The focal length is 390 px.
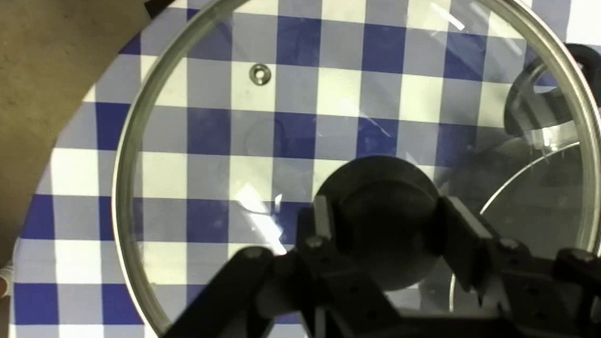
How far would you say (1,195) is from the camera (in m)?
1.078

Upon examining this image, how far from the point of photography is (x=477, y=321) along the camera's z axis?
0.093 metres

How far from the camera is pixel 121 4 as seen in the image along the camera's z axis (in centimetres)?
103.9

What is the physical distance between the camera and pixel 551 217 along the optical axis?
0.210 m

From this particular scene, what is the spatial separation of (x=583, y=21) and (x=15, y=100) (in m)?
1.220

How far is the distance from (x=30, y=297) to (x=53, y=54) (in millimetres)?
865

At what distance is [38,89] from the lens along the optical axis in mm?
1054

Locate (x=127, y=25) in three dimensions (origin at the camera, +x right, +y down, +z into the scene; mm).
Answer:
(-447, -371, 1046)

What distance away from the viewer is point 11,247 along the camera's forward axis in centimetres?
109.7

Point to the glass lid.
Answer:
(354,134)

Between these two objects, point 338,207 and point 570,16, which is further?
point 570,16

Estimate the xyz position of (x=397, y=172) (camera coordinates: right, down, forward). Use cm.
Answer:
(4.0, 0.1, 16.1)

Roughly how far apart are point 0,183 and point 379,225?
1.241m

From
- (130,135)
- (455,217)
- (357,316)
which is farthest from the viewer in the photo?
(130,135)

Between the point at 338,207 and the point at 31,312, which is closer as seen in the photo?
the point at 338,207

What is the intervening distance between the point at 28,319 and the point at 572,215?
1.545 ft

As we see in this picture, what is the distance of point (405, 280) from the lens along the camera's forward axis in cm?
15.4

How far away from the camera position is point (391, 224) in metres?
0.150
